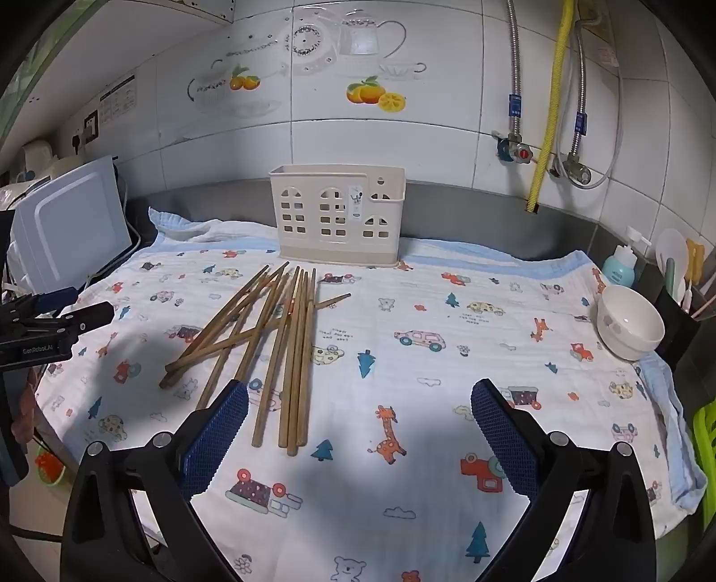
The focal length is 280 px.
The camera's distance to the point at (401, 402) comes out to 23 centimeters.
The distance between the lens and the point at (469, 179) is 43 centimeters.
Seen from the camera, the point at (126, 382) lies at a depth of 22 centimeters.
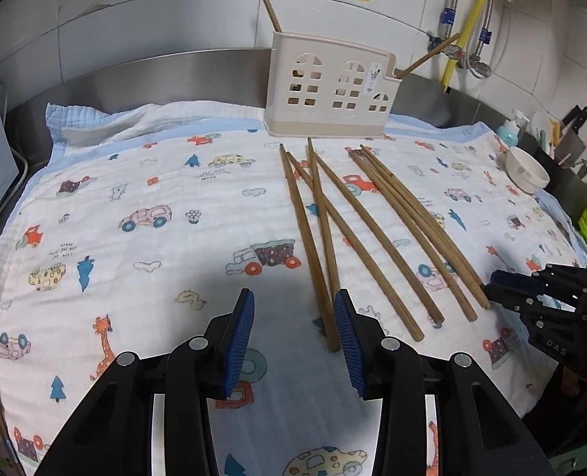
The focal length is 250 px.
The camera's distance to the point at (150, 75) comes out to 26 centimeters.
The distance between the lens and the point at (305, 219) is 21 centimeters.
Seen from the camera, the point at (216, 294) lies at a depth of 16 centimeters.
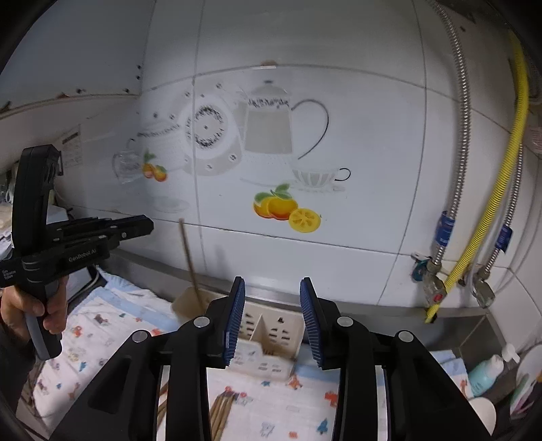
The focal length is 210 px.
The camera's distance to the point at (216, 117) comes out to 26 centimeters.
The distance between the lens and the point at (247, 257) is 35 centimeters.
Seen from the camera, the point at (151, 87) lies at a depth of 25 centimeters.
